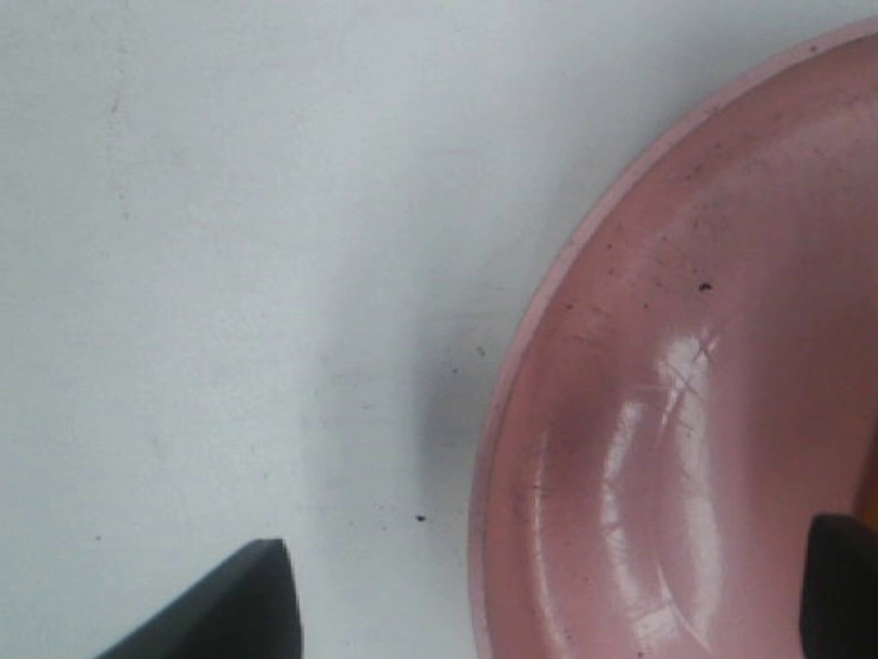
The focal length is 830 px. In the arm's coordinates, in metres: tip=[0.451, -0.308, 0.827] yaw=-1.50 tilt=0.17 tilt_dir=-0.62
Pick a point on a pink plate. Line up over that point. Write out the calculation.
Pink plate: at (853, 216)
Where the gripper would land: (497, 454)
Offset right in the picture ≈ 0.078 m
Offset up in the picture ≈ 0.050 m
Picture right, in the arm's axes = (cos(yaw), sin(yaw)) = (cos(-1.50), sin(-1.50)) = (0.071, -0.997)
Picture up, in the arm's axes = (-sin(yaw), cos(yaw)) = (0.997, 0.071)
Move = offset right × picture right + offset up × picture up = 0.078 × (0.071, -0.997) + 0.050 × (0.997, 0.071) = (0.055, -0.074) m
Target = tip + move = (0.451, -0.308) + (0.055, -0.074) = (0.506, -0.382) m
Distance to move = √(0.055² + (-0.074)²) = 0.092 m
Already lined up (within 0.02 m)? 0.092 ≥ 0.02, so no
